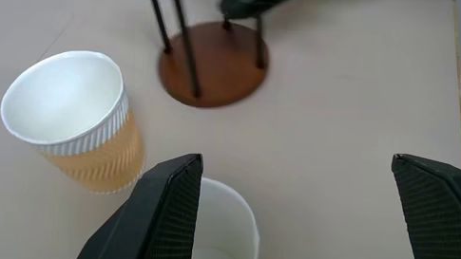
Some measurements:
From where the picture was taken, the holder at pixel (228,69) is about 34 cm away.
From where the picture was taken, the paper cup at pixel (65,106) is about 26 cm away.
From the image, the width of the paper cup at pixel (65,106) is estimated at 10 cm.
